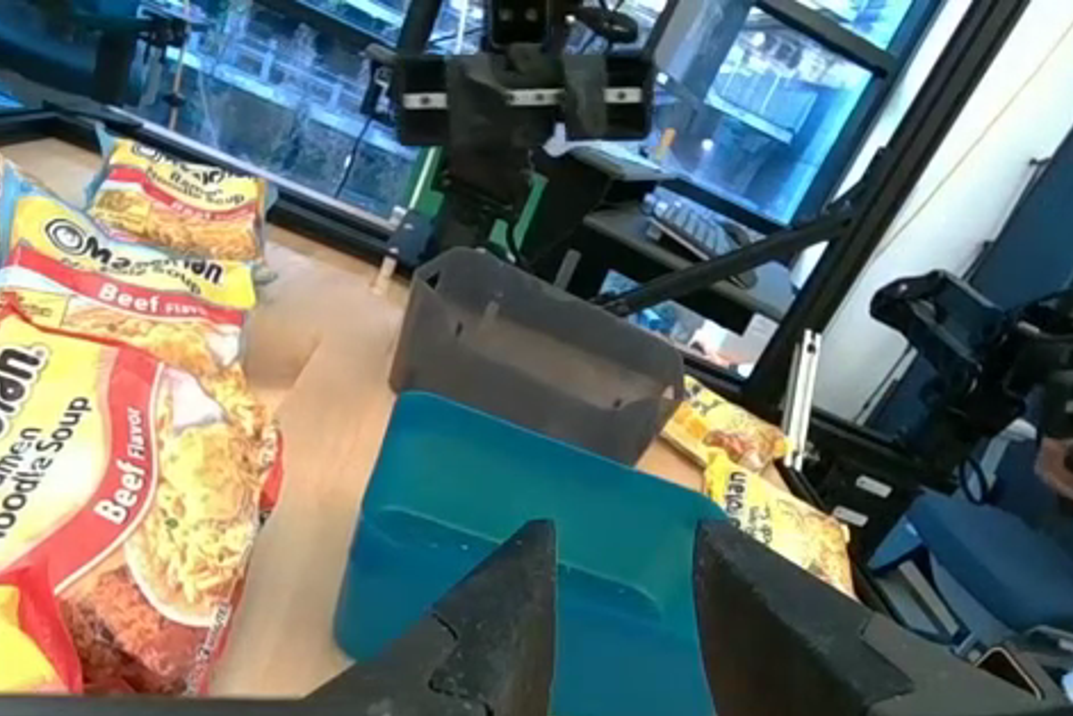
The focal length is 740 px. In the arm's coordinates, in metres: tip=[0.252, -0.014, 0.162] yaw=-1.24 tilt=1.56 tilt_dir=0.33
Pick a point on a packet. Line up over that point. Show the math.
Packet: pixel (83, 468)
Spot straight below the gripper: below the picture
Offset right in the picture: about -0.133 m
Offset up in the picture: about 0.127 m
Picture right, in the arm's axes = (cos(yaw), sin(yaw)) = (cos(-1.24), sin(-1.24)) = (0.325, -0.946)
Picture up, in the arm's axes = (-sin(yaw), cos(yaw)) = (0.946, 0.325)
Move = offset right * picture right + offset up * picture up = -0.133 * (0.325, -0.946) + 0.127 * (0.946, 0.325) = (0.077, 0.167) m
New position = tip + move = (0.252, -0.014) + (0.077, 0.167) = (0.329, 0.153) m
Length of the move = sqrt(0.077^2 + 0.167^2) = 0.184 m
Already lined up (within 0.02 m)? 0.184 >= 0.02, so no
